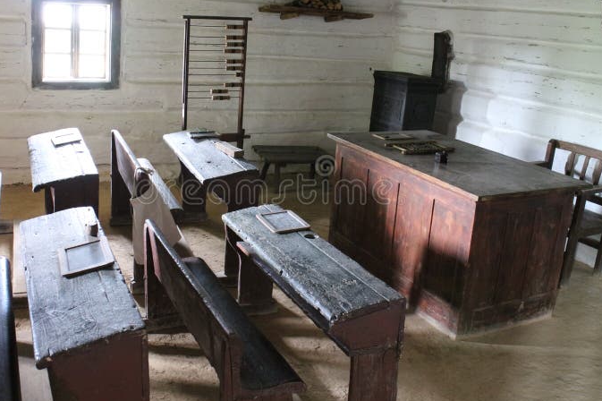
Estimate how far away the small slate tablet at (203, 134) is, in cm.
607.8
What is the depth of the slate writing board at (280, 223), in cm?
417.2
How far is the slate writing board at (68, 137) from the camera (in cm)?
578.1
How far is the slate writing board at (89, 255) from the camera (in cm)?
334.8
